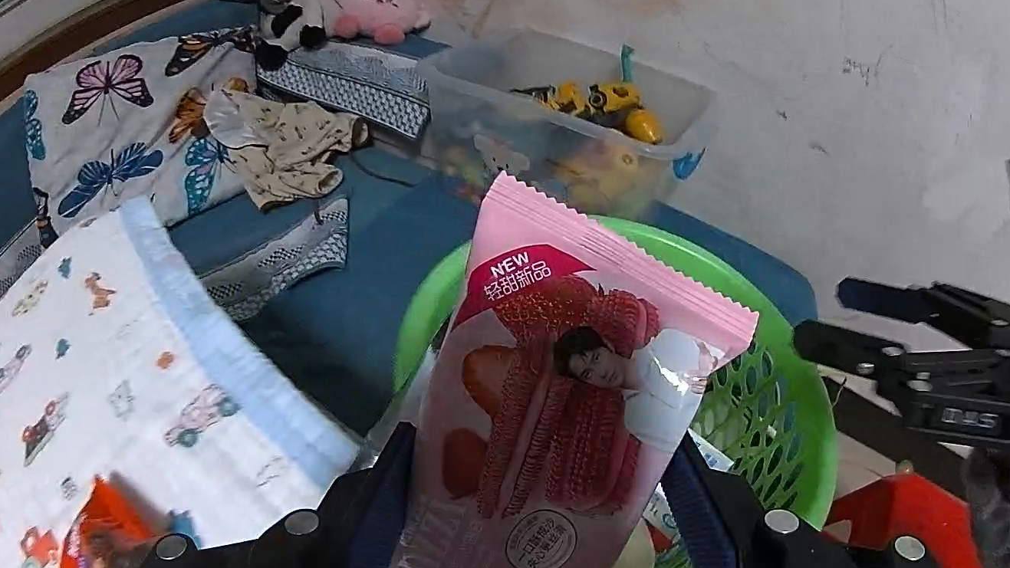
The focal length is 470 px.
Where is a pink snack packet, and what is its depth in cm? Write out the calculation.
Pixel: (578, 356)
Opposite edges: (428, 386), (643, 508)
Span in pixels = sqrt((643 - 428)^2 + (508 - 386)^2) = 247 px
True span ≈ 5.7 cm
Distance from the camera = focal length * true span / span in pixels = 470 * 5.7 / 247 = 10.8 cm
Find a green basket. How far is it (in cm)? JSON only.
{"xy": [766, 411], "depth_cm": 30.7}
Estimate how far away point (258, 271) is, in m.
0.656
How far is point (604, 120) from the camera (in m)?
0.669
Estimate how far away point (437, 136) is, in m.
0.745
